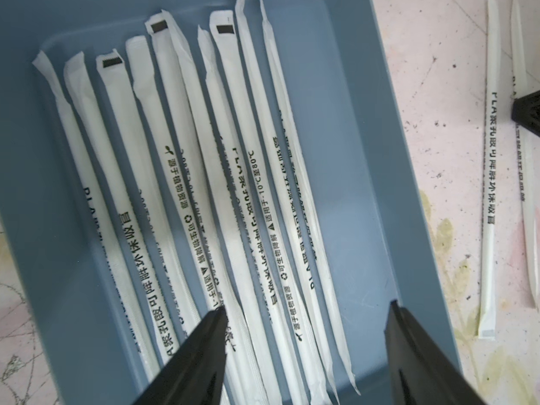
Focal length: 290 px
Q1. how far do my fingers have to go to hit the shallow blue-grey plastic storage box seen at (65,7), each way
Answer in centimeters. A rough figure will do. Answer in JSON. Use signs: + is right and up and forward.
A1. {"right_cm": -12, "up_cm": 9, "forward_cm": 10}

